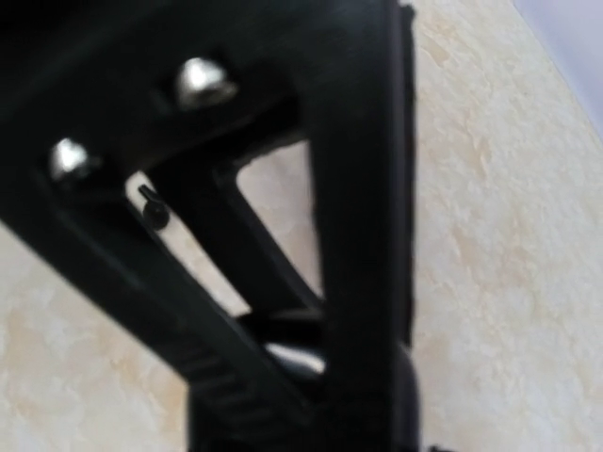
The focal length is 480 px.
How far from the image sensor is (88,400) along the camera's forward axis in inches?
8.77

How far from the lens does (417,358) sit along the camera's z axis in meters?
0.295

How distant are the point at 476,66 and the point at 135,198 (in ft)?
1.168

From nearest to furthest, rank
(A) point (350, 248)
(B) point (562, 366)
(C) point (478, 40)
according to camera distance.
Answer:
1. (A) point (350, 248)
2. (B) point (562, 366)
3. (C) point (478, 40)

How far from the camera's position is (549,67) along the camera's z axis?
0.508m

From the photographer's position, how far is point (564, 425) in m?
0.312

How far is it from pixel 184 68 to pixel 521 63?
1.745ft

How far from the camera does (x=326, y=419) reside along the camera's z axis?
0.224 feet

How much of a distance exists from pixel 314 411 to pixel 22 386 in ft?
0.681

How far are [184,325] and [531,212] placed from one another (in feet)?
1.282

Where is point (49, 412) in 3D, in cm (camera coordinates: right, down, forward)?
(-12.3, 9.2, 21.3)

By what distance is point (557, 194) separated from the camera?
413 millimetres

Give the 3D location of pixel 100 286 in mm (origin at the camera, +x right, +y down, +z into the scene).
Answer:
(-28, 8, 64)

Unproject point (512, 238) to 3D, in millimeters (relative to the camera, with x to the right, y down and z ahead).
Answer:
(173, 10, 368)

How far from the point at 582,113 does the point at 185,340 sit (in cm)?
56.6

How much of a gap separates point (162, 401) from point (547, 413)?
26.7 centimetres

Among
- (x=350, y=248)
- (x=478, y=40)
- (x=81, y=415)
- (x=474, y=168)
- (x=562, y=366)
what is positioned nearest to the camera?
(x=350, y=248)

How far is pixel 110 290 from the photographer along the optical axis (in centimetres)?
6.4

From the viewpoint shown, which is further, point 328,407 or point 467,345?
point 467,345

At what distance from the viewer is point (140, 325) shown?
6.6 centimetres

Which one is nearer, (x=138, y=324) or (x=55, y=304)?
(x=138, y=324)

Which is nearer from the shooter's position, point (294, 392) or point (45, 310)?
point (294, 392)

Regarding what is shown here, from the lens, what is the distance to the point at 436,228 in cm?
34.4
